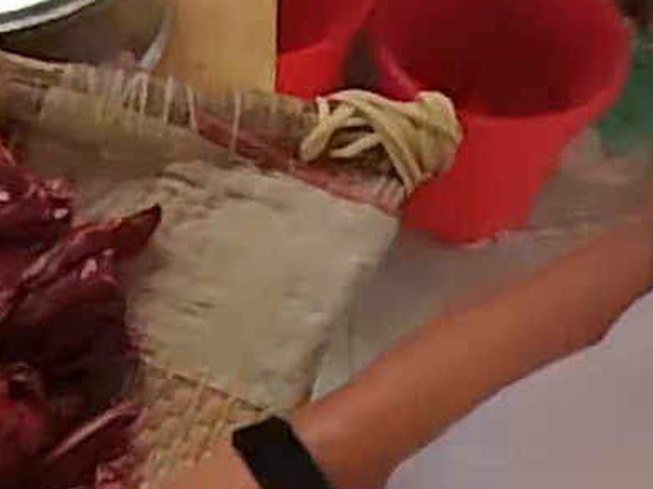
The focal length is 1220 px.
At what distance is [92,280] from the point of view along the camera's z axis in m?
0.553

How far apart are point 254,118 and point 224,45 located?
0.163 m

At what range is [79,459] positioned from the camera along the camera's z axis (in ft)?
1.744

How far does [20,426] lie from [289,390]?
0.124 metres

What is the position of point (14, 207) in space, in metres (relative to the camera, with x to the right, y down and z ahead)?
(-0.146, -0.018, 0.560)

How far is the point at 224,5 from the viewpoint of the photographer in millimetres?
821

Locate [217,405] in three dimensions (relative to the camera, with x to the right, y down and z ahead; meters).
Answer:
(-0.050, 0.074, 0.556)

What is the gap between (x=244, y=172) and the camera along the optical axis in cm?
62.8

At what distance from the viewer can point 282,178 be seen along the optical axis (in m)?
0.631

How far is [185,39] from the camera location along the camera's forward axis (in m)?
0.773

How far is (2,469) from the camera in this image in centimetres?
51.3

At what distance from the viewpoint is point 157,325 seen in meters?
0.584

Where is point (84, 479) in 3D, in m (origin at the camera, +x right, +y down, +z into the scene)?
(-0.108, 0.105, 0.530)

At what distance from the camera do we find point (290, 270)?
1.963 ft
